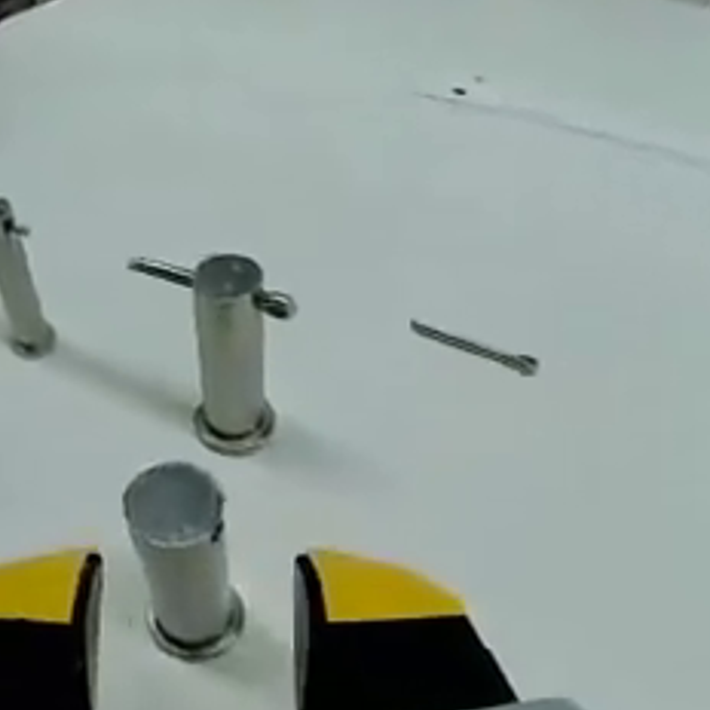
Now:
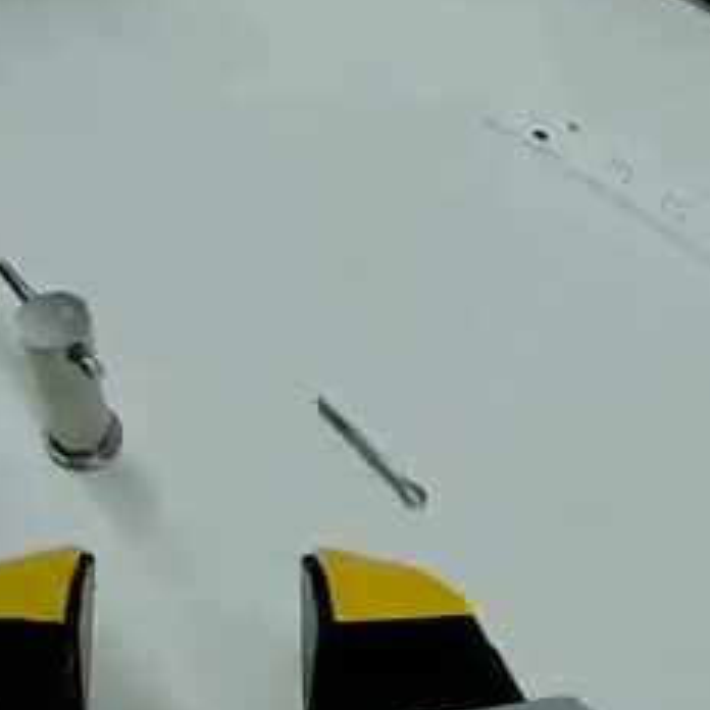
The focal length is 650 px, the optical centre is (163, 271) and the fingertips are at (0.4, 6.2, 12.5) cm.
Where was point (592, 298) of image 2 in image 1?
[567, 194]
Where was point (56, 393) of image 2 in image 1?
[221, 371]
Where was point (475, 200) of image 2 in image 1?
[438, 152]
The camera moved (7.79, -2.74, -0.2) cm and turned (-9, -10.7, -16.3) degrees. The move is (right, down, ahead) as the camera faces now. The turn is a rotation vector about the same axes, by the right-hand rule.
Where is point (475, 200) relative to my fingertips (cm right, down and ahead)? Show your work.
In image 1: (438, 152)
Lens distortion: significant, but it mostly cancels in the depth
Corrected for the turn = (438, 152) rotated by (9, 10.7, 16.3) degrees = (650, 139)
Disparity in x = 650 − 475 = 175 px
Pixels from centre = 650 − 163 = 487 px
Depth = (focal length × move right − pixels from centre × move ahead) / disparity = (650 × 7.79 − 487 × (-0.2)) / 175 = (5063.5 − (-97.4)) / 175 = 5160.9 / 175 = 29.5 cm
Right of the camera ≈ 15.5 cm
Down from the camera ≈ -3.5 cm
Offset = (right, down, depth) − fingertips = (15.5, -3.5, 29.5) − (0.4, 6.2, 12.5) = (15.1, -9.7, 17.0) cm
Between the fingers? no
